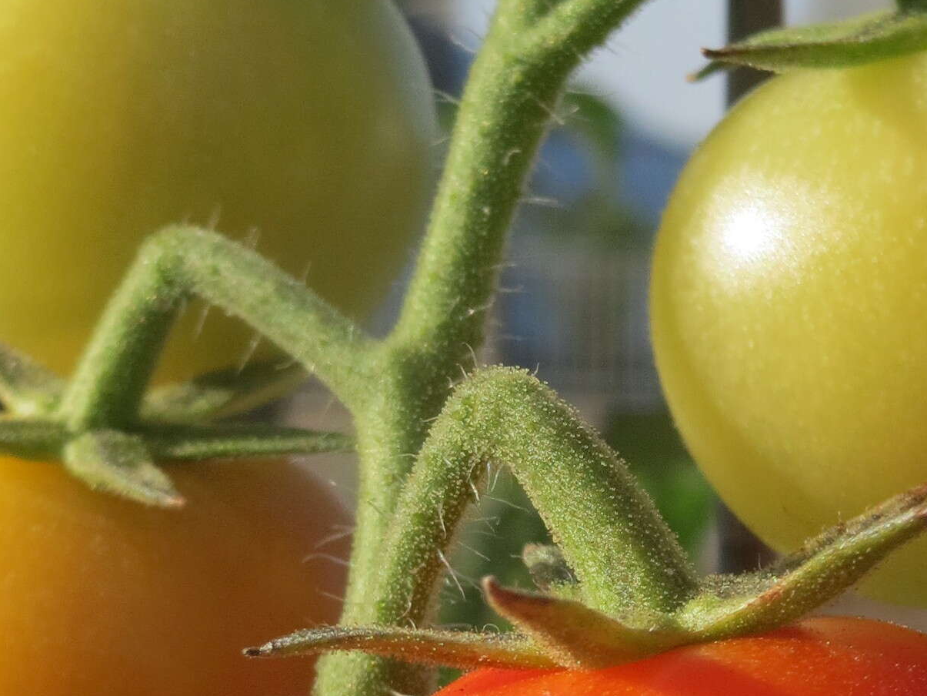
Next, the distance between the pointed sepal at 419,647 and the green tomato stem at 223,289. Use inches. 1.0 in
